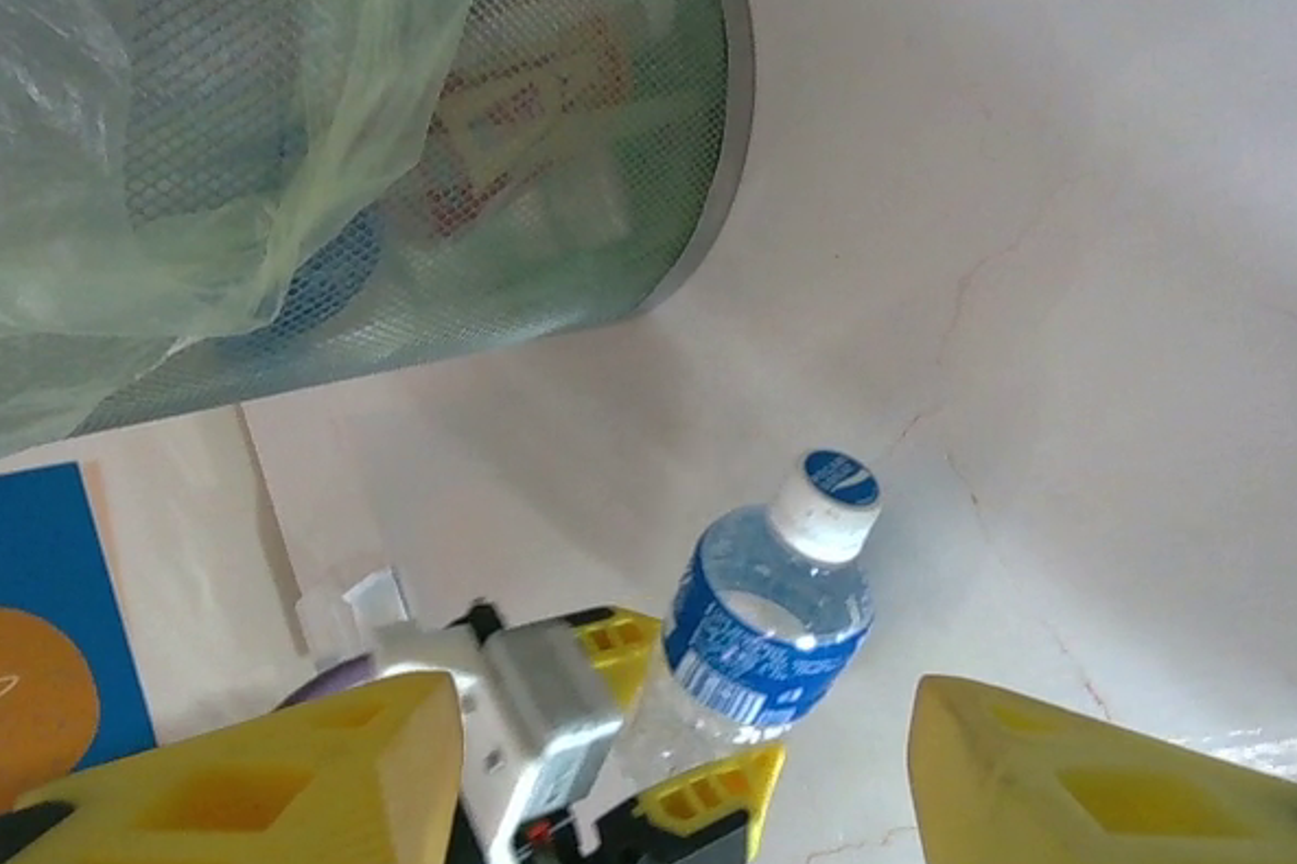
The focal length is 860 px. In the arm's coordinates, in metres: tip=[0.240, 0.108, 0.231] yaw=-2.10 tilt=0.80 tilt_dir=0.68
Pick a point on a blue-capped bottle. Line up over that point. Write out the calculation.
Blue-capped bottle: pixel (768, 620)
Going straight down, the gripper lands at: (1210, 412)
Gap right in the picture ≈ -0.099 m
Gap up in the picture ≈ -0.071 m
Picture right, in the arm's axes = (cos(yaw), sin(yaw)) = (cos(-2.10), sin(-2.10)) = (-0.505, -0.863)
Picture up, in the arm's axes = (-sin(yaw), cos(yaw)) = (0.863, -0.505)
Move = gap right × picture right + gap up × picture up = -0.099 × (-0.505, -0.863) + (-0.071) × (0.863, -0.505) = (-0.011, 0.121) m
Goal = tip + move = (0.240, 0.108) + (-0.011, 0.121) = (0.229, 0.229) m
Distance to move = √((-0.011)² + 0.121²) = 0.121 m
Lined up before moving (within 0.02 m)? 0.121 ≥ 0.02, so no
